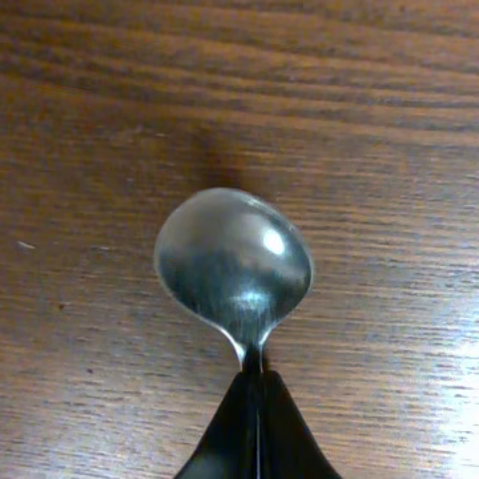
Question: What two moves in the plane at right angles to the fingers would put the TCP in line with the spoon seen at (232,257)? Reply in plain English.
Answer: Move 0.5 cm left and 3.3 cm up.

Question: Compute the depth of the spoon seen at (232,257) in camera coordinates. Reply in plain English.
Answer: Depth: 8.2 cm.

